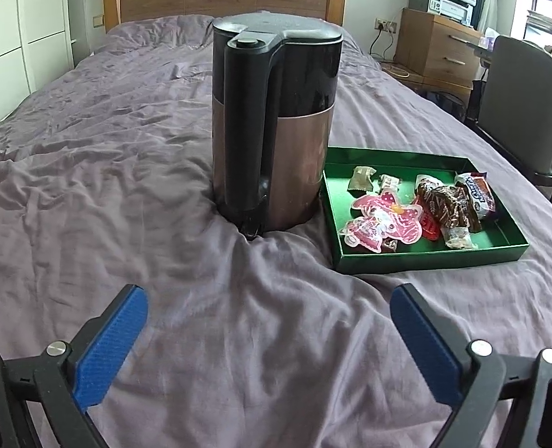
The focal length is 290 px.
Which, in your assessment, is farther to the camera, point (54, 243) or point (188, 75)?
point (188, 75)

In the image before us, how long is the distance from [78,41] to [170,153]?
189.6 centimetres

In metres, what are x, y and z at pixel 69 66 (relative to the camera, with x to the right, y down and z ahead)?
(-1.377, -1.015, 1.356)

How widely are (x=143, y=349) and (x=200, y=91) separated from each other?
1.950 feet

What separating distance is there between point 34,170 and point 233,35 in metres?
0.427

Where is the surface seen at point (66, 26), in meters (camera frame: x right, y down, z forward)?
(-1.359, -1.246, 1.181)

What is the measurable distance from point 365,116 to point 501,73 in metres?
0.788

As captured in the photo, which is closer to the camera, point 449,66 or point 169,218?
point 169,218

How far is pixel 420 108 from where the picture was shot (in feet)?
2.212

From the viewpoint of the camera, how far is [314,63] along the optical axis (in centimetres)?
22.1

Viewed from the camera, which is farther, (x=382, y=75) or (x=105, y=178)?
(x=382, y=75)

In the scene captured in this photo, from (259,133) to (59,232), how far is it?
295 millimetres

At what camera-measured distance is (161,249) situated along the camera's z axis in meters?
0.306

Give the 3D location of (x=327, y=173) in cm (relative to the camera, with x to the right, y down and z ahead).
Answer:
(8.0, -7.8, 44.2)

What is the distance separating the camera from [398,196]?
14.86 inches

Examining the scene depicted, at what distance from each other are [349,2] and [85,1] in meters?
1.799

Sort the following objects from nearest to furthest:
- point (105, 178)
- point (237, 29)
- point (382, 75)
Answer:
point (237, 29)
point (105, 178)
point (382, 75)

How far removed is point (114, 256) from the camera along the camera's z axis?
292 mm

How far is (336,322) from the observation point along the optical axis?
0.806 feet

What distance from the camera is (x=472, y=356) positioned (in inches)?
2.43

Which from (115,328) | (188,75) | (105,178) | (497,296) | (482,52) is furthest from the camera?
(482,52)

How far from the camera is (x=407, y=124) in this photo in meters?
0.570

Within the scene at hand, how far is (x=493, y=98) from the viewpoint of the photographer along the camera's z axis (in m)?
0.853
